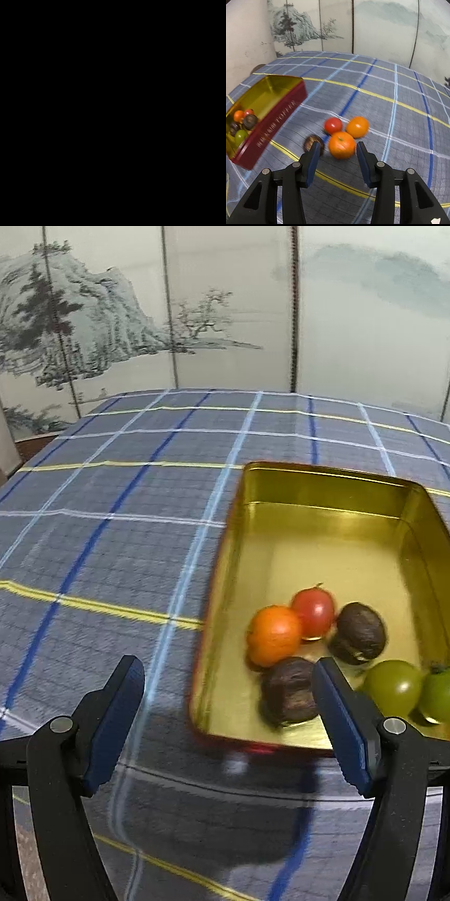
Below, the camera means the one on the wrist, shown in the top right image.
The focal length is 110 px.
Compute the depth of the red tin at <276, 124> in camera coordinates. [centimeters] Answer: 17.8
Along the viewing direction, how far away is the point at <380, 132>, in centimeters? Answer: 17.9
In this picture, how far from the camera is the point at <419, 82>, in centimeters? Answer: 32.4
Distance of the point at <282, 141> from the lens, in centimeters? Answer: 16.8
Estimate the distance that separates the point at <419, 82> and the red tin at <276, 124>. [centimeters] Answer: 49.2
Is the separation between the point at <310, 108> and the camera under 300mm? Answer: Yes
